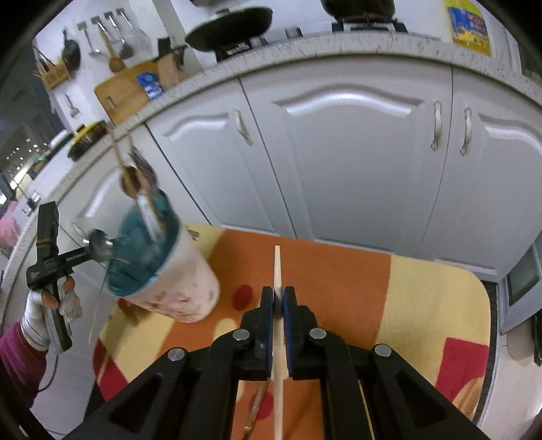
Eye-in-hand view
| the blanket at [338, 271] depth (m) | 0.245 |
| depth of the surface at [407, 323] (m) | 0.177 |
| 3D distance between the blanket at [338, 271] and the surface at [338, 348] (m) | 0.186 |
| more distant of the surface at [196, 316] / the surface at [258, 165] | surface at [258, 165] |
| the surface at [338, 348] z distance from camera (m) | 0.067 |
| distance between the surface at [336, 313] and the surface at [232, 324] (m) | 0.125 |
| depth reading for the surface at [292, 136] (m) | 0.453 |
